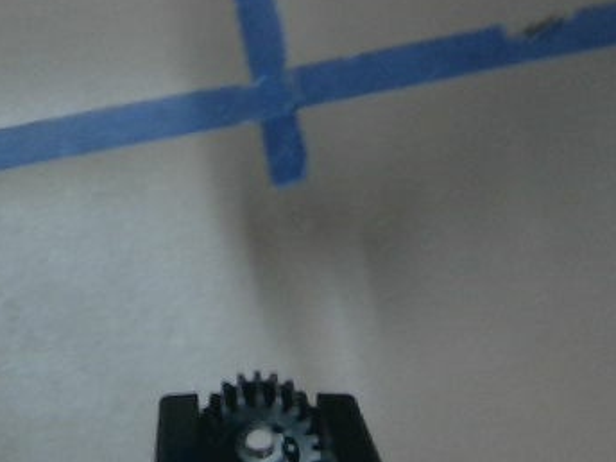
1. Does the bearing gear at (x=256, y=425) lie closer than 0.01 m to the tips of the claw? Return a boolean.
False
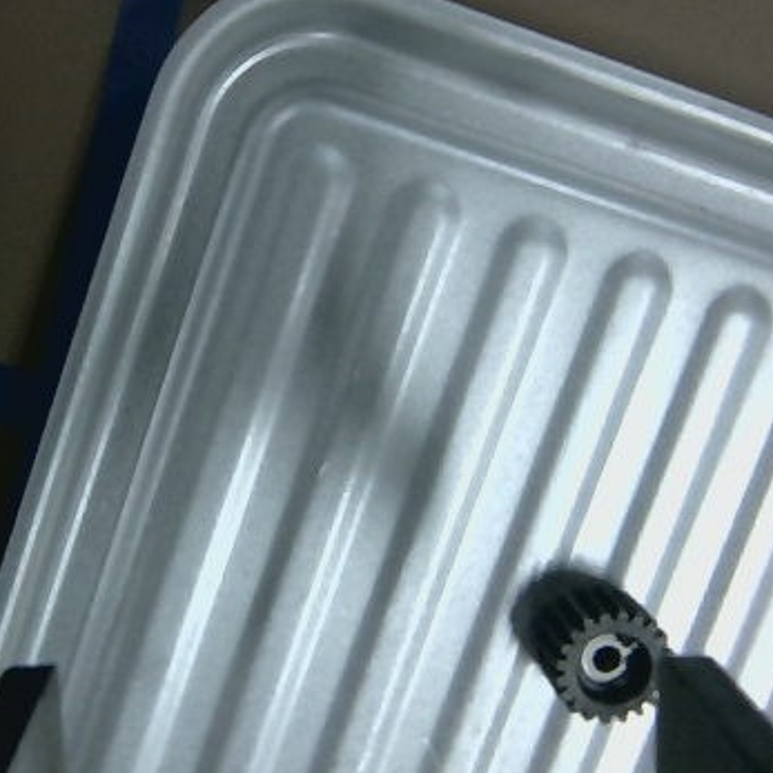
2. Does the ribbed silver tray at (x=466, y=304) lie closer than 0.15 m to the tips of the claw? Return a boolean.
True
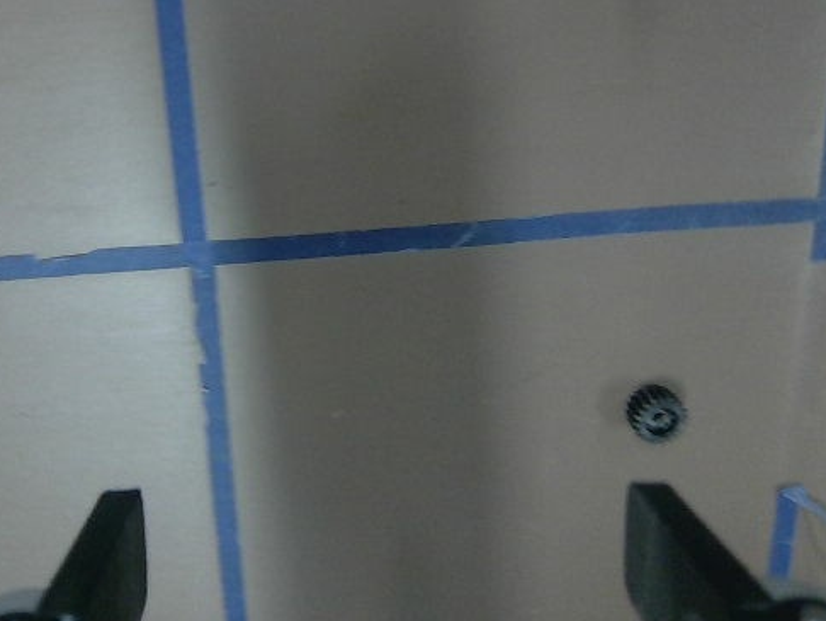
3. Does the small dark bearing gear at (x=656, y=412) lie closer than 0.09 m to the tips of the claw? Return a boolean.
False
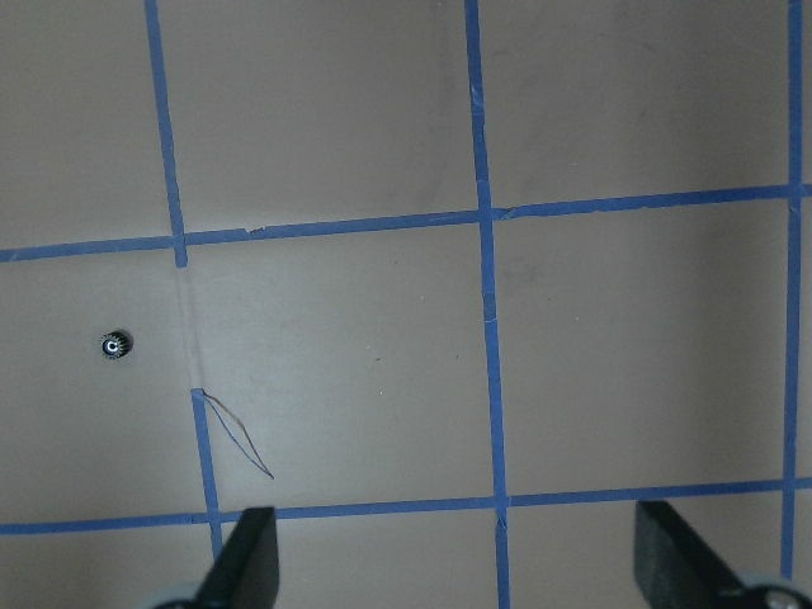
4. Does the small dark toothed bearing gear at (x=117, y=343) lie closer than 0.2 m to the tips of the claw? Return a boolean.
False
